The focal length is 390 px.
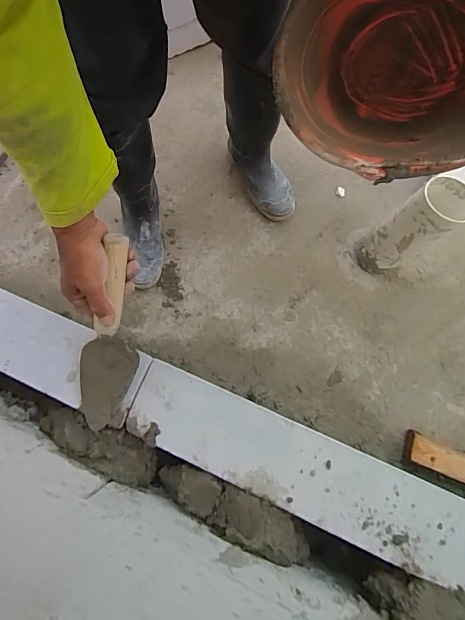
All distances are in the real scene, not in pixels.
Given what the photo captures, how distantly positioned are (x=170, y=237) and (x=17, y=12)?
2.137 ft

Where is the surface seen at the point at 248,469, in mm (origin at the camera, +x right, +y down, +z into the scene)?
(16, 191, 559)

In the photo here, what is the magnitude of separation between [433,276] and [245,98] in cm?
57.4

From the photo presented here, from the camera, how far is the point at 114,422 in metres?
0.552

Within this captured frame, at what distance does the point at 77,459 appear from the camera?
0.552 meters

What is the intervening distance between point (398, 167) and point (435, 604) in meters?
0.493

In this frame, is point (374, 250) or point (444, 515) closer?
point (444, 515)

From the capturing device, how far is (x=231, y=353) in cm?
82.5

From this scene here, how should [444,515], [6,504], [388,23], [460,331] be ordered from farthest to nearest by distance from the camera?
[460,331]
[444,515]
[388,23]
[6,504]

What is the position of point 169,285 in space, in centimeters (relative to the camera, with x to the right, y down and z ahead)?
(-13.7, -6.0, 83.7)

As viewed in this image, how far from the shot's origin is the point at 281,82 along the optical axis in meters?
0.416

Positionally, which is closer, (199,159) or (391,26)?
(391,26)

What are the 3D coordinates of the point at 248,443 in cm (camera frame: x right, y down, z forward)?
(1.7, 16.3, 56.5)

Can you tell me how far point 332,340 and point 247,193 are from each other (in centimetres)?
37.8

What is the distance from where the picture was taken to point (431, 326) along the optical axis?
2.877ft

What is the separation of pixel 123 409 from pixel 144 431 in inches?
1.56

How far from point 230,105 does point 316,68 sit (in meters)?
0.278

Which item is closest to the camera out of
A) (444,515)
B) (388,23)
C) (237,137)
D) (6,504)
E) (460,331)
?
(6,504)

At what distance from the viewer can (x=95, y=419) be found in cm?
55.1

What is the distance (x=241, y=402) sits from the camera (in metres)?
0.576

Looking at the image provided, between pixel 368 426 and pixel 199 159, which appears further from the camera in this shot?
pixel 199 159

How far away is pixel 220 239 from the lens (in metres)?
0.871

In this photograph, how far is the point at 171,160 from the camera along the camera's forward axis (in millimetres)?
913
